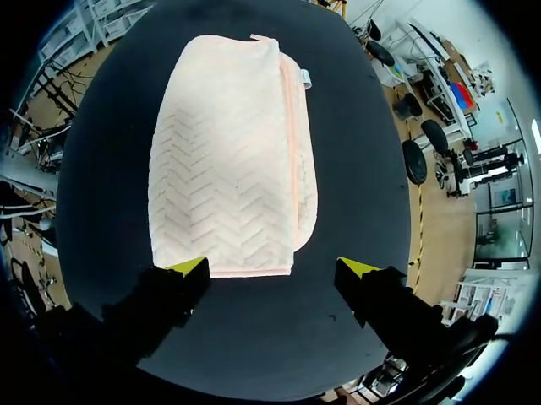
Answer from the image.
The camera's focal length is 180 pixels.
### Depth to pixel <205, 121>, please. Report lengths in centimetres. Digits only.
18.0

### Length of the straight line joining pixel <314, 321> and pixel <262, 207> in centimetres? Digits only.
19.3

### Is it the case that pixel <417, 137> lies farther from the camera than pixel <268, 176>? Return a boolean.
True

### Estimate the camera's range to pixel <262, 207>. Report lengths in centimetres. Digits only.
18.6

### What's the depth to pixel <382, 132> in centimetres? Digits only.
28.6

